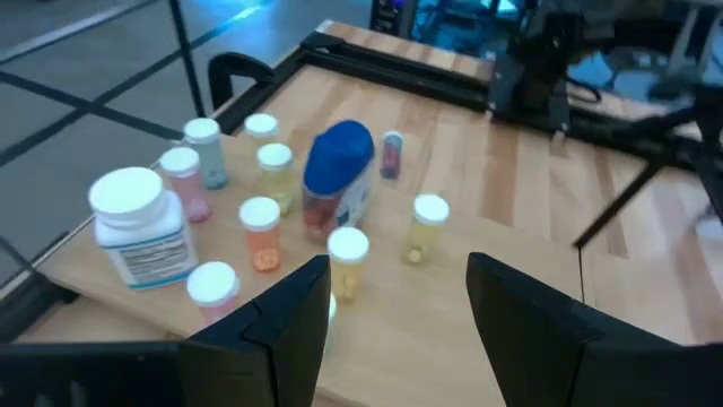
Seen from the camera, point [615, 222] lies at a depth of 442 millimetres.
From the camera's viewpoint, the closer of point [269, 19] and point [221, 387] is point [221, 387].
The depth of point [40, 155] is 1494 millimetres.
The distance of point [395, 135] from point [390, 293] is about 236 millimetres.
